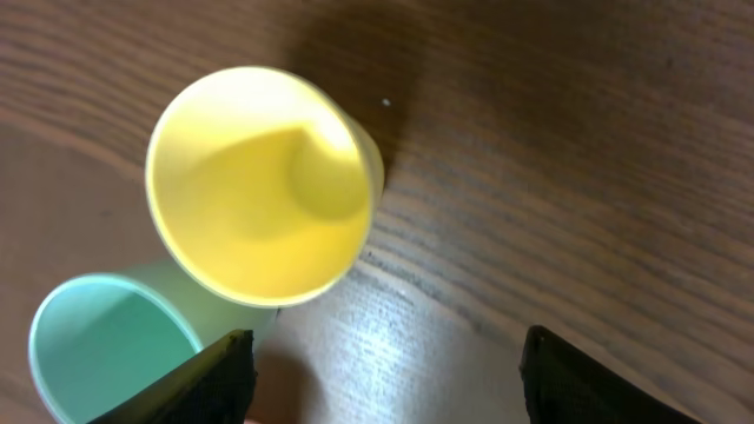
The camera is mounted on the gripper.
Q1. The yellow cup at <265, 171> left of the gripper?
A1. yes

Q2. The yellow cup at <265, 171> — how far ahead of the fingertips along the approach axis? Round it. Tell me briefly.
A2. The approach-axis offset between the TCP and the yellow cup at <265, 171> is 11 cm.

